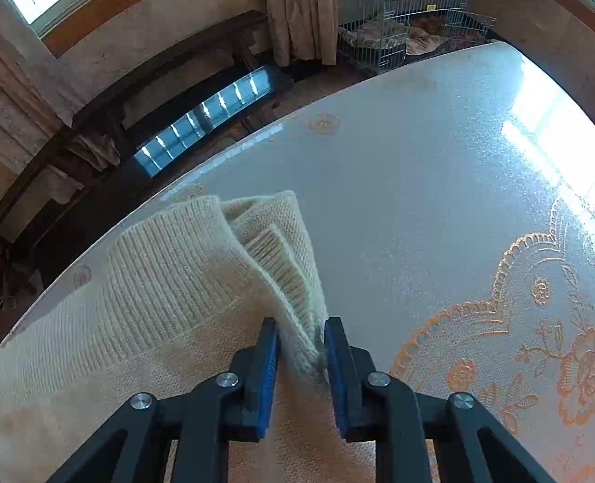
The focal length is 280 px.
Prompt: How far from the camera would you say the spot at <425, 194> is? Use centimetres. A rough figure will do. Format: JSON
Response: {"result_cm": 19}

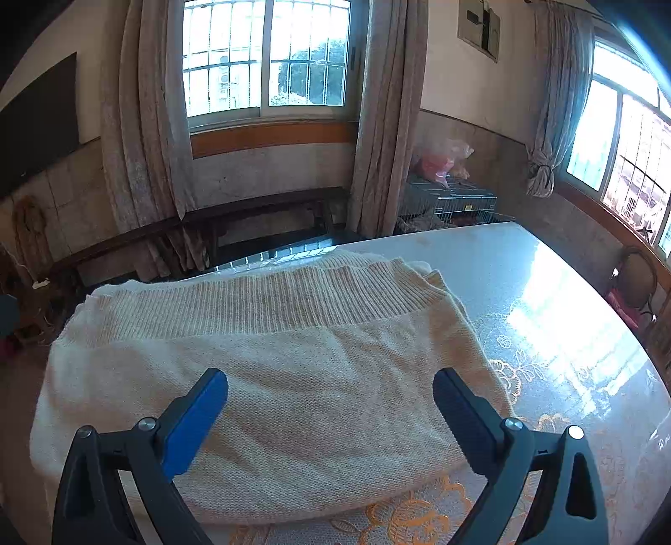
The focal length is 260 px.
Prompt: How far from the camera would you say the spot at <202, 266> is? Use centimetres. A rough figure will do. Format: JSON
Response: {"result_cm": 130}

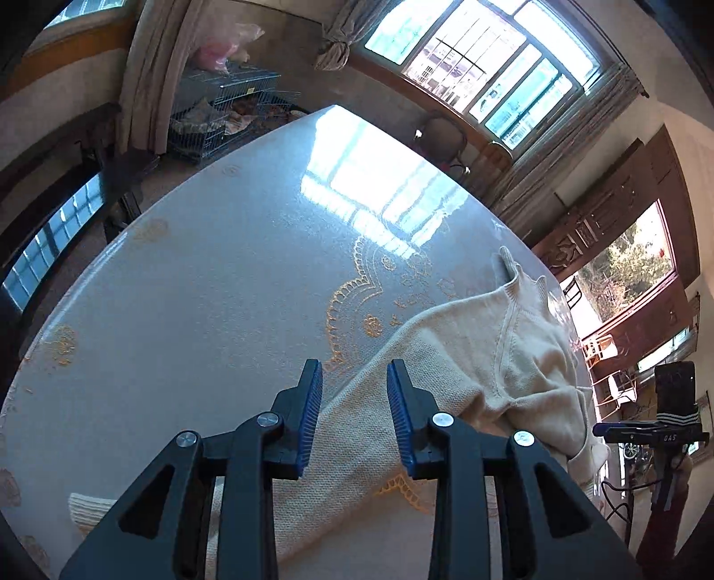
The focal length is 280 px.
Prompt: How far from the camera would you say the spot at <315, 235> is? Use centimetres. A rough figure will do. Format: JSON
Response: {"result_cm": 27}

